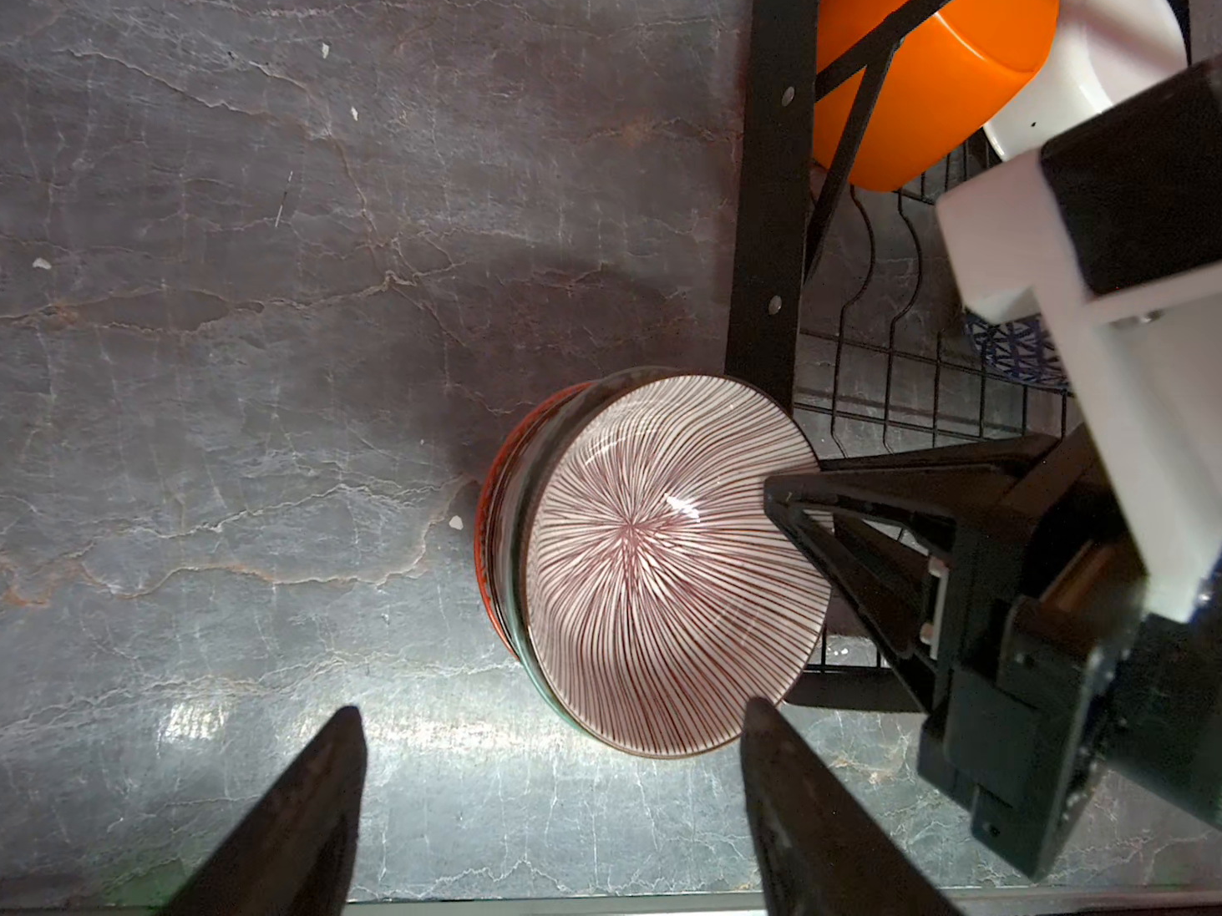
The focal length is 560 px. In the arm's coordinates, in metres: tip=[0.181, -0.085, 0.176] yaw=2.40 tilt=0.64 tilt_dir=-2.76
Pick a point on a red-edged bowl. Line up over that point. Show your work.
Red-edged bowl: pixel (484, 520)
Spot straight below the gripper: (439, 571)
Offset right in the picture ≈ 0.009 m
Offset up in the picture ≈ 0.024 m
Picture right, in the arm's axes = (cos(yaw), sin(yaw)) = (cos(2.40), sin(2.40)) = (-0.737, 0.675)
Picture up, in the arm's axes = (-sin(yaw), cos(yaw)) = (-0.675, -0.737)
Move = offset right × picture right + offset up × picture up = 0.009 × (-0.737, 0.675) + 0.024 × (-0.675, -0.737) = (-0.023, -0.012) m
Target = tip + move = (0.181, -0.085) + (-0.023, -0.012) = (0.158, -0.097) m
Distance to move = √((-0.023)² + (-0.012)²) = 0.026 m
Lined up before moving (within 0.02 m)? 0.026 ≥ 0.02, so no
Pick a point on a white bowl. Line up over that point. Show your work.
White bowl: pixel (1113, 45)
Spot straight below the gripper: (439, 571)
Offset right in the picture ≈ 0.351 m
Offset up in the picture ≈ 0.256 m
Picture right, in the arm's axes = (cos(yaw), sin(yaw)) = (cos(2.40), sin(2.40)) = (-0.737, 0.675)
Picture up, in the arm's axes = (-sin(yaw), cos(yaw)) = (-0.675, -0.737)
Move = offset right × picture right + offset up × picture up = 0.351 × (-0.737, 0.675) + 0.256 × (-0.675, -0.737) = (-0.431, 0.048) m
Target = tip + move = (0.181, -0.085) + (-0.431, 0.048) = (-0.250, -0.037) m
Distance to move = √((-0.431)² + 0.048²) = 0.434 m
Lined up before moving (within 0.02 m)? 0.434 ≥ 0.02, so no
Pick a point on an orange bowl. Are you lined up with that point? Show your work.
Orange bowl: pixel (930, 63)
Spot straight below the gripper: (439, 571)
Offset right in the picture ≈ 0.191 m
Offset up in the picture ≈ 0.200 m
Picture right, in the arm's axes = (cos(yaw), sin(yaw)) = (cos(2.40), sin(2.40)) = (-0.737, 0.675)
Picture up, in the arm's axes = (-sin(yaw), cos(yaw)) = (-0.675, -0.737)
Move = offset right × picture right + offset up × picture up = 0.191 × (-0.737, 0.675) + 0.200 × (-0.675, -0.737) = (-0.276, -0.018) m
Target = tip + move = (0.181, -0.085) + (-0.276, -0.018) = (-0.095, -0.103) m
Distance to move = √((-0.276)² + (-0.018)²) = 0.277 m
Lined up (within 0.02 m)? 0.277 ≥ 0.02, so no
